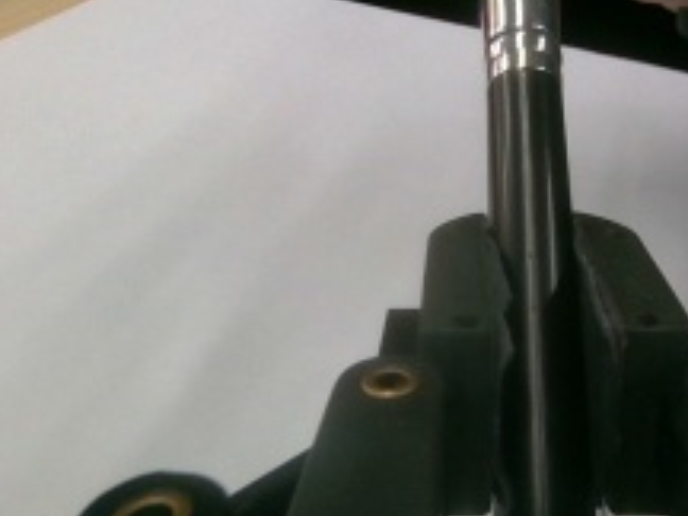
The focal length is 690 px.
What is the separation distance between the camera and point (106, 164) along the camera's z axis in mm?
375

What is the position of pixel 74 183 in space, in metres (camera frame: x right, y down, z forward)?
(-0.129, -0.037, 0.362)

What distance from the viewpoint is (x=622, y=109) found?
0.42 meters

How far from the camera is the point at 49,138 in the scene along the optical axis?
0.39m

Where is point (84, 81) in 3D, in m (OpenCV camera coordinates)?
(-0.152, -0.106, 0.440)

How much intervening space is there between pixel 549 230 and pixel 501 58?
1.16 inches

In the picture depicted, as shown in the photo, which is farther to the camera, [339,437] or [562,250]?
[562,250]

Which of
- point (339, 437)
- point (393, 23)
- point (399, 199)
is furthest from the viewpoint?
point (393, 23)

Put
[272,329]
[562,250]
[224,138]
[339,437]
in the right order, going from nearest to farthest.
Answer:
[339,437] → [562,250] → [272,329] → [224,138]

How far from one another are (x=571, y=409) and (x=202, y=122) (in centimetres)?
35.7

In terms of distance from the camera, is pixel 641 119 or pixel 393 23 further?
pixel 393 23

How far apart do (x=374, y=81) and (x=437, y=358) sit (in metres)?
0.40

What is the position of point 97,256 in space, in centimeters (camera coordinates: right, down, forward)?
(-10.4, -0.1, 32.1)

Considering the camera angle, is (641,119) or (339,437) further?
(641,119)

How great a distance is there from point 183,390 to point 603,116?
0.30 m

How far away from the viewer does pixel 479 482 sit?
7.2 centimetres

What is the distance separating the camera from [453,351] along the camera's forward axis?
7.1 centimetres

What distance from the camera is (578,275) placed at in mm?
84

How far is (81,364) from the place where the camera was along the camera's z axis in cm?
27.5

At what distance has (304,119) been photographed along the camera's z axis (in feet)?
1.34

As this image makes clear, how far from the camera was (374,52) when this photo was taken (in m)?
0.48

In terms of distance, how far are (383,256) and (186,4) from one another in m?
0.31

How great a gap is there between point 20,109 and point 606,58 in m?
0.38
